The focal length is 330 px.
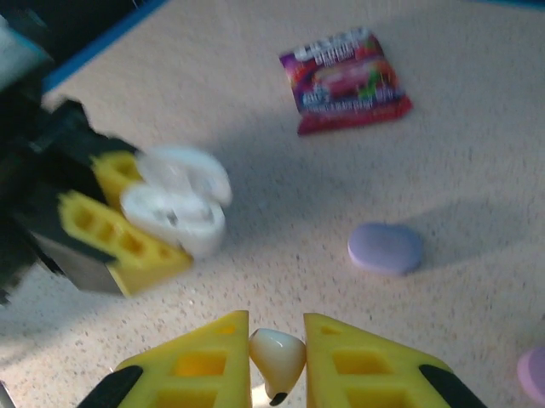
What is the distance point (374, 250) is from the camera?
0.275 m

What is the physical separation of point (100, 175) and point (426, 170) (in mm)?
294

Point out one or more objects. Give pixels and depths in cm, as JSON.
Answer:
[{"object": "white earbud", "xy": [278, 359], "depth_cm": 8.4}]

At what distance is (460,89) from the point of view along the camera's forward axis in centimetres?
37.9

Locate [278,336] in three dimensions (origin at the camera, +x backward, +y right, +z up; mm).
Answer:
(-87, 1, -34)

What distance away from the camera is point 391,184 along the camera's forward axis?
0.333m

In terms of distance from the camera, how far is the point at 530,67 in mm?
376

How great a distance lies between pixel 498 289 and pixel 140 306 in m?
0.314

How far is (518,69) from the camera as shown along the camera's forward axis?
14.89 inches

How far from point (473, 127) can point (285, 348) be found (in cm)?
35.7

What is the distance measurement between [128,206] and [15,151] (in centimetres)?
5.9

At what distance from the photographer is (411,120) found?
37.0cm

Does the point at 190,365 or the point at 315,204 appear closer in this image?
the point at 190,365

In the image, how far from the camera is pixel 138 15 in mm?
643

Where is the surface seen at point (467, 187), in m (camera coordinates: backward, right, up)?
(-0.315, 0.184, 0.019)

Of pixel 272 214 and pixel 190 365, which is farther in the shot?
pixel 272 214

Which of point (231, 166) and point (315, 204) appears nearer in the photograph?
point (315, 204)

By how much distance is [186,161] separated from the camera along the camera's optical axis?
152 millimetres
